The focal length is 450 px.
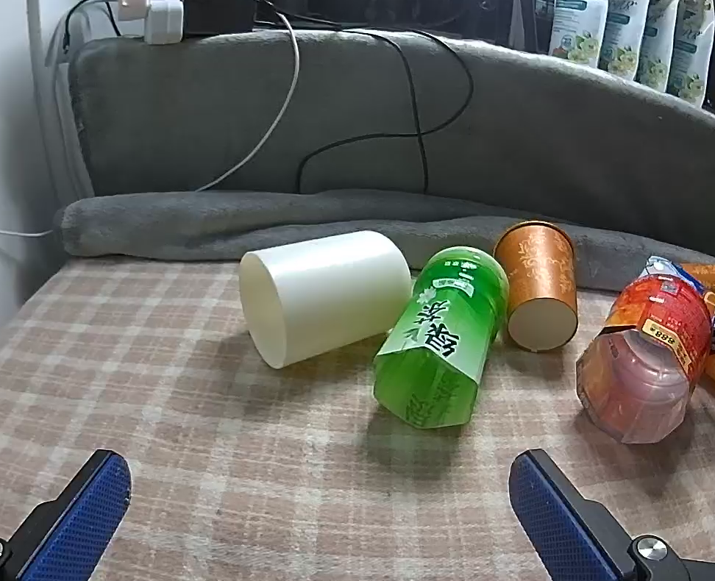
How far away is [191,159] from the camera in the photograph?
39.6 cm

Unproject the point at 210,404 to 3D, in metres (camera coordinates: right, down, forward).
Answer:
(-0.085, 0.066, 0.248)

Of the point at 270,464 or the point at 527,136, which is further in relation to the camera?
the point at 527,136

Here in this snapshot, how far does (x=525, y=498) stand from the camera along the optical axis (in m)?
0.096

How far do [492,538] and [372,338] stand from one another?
0.161m

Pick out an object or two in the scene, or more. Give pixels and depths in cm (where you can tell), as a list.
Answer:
- orange patterned cup (539, 293): 28.9 cm
- red clear cup (649, 356)
- green cup (440, 341): 22.4 cm
- checked cloth (256, 532): 18.4 cm
- rolled grey blanket (403, 216): 39.3 cm
- white cup (322, 297): 25.7 cm

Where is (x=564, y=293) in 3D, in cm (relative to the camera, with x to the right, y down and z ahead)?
(14.2, 0.0, 28.9)

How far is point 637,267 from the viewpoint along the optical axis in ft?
1.248

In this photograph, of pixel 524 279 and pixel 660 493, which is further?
pixel 524 279

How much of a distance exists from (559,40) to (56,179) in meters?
0.637

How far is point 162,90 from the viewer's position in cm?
35.8

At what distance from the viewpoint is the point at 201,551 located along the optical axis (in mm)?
171

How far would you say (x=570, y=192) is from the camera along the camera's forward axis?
0.400 metres

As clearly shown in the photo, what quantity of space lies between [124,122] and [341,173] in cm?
21.5

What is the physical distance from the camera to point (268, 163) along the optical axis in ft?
1.306

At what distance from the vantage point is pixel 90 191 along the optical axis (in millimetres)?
407

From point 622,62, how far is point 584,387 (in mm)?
480
